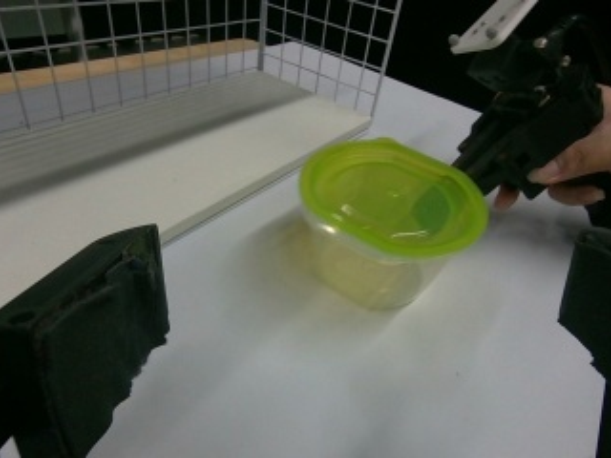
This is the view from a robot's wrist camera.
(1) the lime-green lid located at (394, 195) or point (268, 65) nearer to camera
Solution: The lime-green lid located at (394, 195)
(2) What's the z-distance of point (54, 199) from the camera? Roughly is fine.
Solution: 25 cm
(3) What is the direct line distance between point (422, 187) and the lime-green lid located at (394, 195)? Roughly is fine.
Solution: 2 cm
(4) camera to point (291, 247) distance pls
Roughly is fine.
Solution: 27 cm
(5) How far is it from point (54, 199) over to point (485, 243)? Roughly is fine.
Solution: 29 cm
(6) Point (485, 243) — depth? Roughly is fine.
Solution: 31 cm
